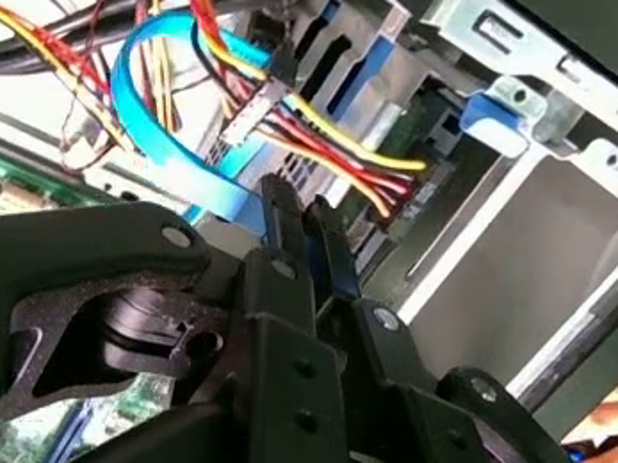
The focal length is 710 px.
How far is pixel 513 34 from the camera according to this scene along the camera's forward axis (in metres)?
0.162

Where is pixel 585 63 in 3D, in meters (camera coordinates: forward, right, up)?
(0.170, 0.063, 0.038)

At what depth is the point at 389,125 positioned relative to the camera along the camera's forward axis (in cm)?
18.9

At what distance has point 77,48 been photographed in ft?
0.796

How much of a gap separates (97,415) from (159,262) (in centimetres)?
30.8

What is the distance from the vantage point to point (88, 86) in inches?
9.25

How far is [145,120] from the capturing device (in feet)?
0.503

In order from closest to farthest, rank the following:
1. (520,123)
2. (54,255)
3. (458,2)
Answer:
(54,255), (458,2), (520,123)

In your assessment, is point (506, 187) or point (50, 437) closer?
point (506, 187)

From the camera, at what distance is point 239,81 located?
0.166m

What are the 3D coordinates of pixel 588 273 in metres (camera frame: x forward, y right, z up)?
(0.224, 0.086, -0.013)

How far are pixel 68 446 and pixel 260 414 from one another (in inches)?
13.51

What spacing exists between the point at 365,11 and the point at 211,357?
15.5 centimetres

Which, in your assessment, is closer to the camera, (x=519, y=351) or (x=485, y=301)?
(x=519, y=351)

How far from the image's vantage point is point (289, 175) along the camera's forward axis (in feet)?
0.749

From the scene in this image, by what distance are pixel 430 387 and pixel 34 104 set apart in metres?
0.244

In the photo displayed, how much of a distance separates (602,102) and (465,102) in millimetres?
32

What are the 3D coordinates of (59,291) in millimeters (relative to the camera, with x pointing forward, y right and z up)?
(87, -32, -8)

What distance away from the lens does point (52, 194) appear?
310 millimetres

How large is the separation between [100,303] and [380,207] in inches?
3.83

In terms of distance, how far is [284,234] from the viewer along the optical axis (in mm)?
141

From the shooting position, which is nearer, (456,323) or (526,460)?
(526,460)

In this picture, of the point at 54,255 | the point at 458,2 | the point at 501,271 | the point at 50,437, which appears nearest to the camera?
the point at 54,255
